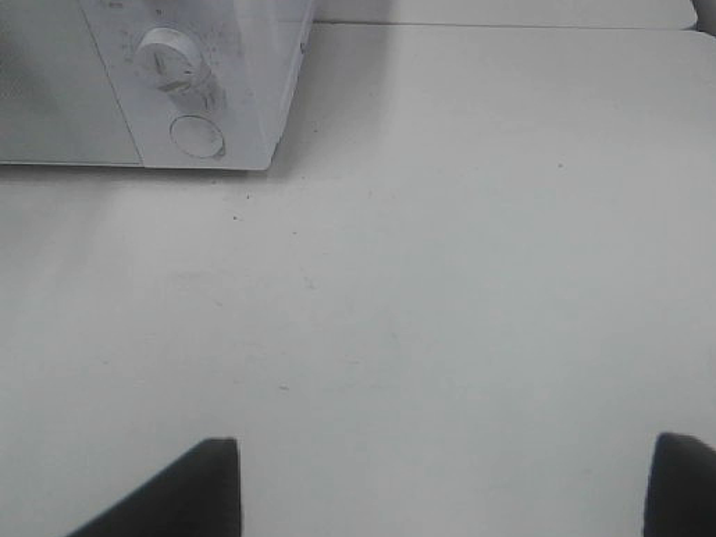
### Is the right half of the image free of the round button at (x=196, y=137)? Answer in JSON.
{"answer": "yes"}

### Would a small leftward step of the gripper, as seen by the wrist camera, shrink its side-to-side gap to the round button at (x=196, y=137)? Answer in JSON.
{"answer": "yes"}

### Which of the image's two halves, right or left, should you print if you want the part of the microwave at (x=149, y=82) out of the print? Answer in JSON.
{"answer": "right"}

